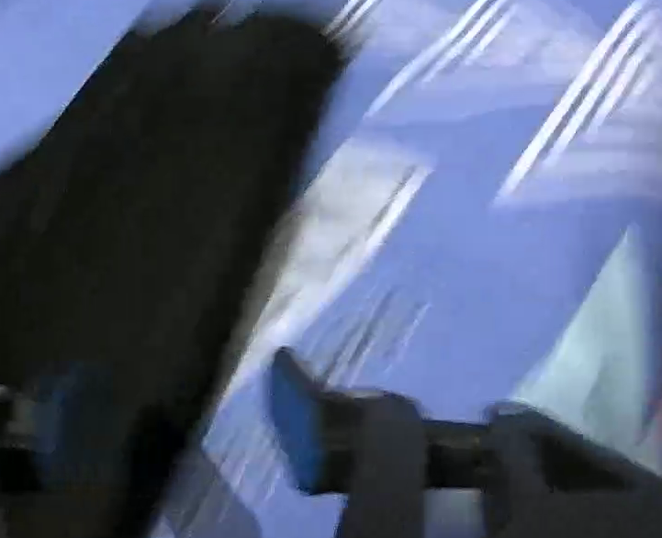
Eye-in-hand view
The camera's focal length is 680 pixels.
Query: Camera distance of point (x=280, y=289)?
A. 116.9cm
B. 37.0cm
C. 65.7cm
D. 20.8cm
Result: D. 20.8cm
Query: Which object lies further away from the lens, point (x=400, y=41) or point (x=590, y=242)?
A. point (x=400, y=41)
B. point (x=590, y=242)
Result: A. point (x=400, y=41)
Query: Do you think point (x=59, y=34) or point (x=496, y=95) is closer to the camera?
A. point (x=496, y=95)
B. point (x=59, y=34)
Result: A. point (x=496, y=95)
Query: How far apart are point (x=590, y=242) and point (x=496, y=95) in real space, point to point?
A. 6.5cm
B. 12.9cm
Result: A. 6.5cm
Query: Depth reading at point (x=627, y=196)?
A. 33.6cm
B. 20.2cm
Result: B. 20.2cm
